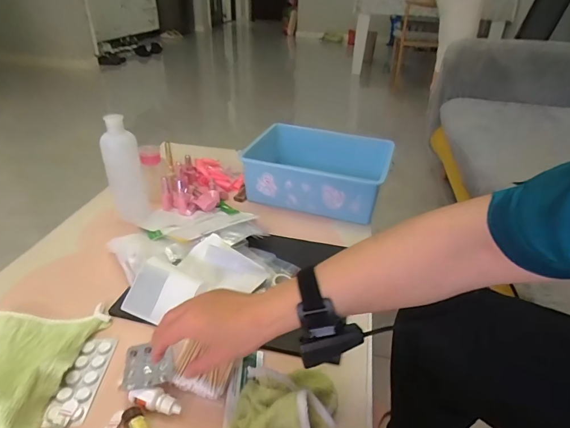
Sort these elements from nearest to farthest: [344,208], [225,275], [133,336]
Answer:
[133,336], [225,275], [344,208]

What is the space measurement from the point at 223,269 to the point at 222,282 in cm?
2.2

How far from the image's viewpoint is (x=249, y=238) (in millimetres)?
696

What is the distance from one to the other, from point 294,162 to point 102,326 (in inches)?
23.01

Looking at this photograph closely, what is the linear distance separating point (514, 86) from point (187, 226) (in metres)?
1.33

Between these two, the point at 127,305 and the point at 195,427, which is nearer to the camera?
the point at 195,427

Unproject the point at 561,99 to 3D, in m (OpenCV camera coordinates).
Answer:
(1.015, -0.419, 1.373)

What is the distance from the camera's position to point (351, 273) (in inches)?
14.68

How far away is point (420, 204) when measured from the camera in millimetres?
1717

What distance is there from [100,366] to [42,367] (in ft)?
0.21

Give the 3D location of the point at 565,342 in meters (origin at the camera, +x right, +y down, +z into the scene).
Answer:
(0.305, 0.140, 0.409)

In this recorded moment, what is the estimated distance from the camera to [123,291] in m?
0.63

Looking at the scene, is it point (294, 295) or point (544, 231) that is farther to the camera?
point (294, 295)

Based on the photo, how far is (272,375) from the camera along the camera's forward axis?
433 mm

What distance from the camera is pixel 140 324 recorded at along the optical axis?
558mm

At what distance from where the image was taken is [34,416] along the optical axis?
43.8 cm

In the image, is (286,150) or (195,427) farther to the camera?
(286,150)

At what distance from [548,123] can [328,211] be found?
0.98 m

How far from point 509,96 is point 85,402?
1607 mm

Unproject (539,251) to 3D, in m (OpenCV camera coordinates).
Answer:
(0.196, 0.029, 0.290)

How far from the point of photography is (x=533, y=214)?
283mm

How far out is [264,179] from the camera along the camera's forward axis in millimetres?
820

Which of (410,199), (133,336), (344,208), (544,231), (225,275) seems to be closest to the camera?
(544,231)
